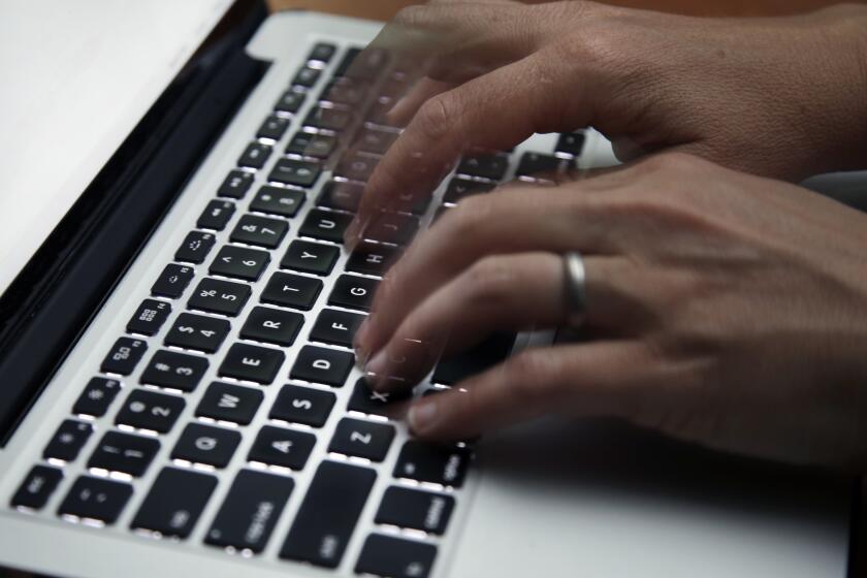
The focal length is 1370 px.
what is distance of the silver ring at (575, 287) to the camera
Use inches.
Depth: 14.3 in.
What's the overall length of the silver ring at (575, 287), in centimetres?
Roughly 2.0 cm.
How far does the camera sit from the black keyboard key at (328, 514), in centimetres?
Looks like 36.2 cm.
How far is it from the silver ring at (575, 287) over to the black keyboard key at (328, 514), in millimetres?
About 89 mm apart.
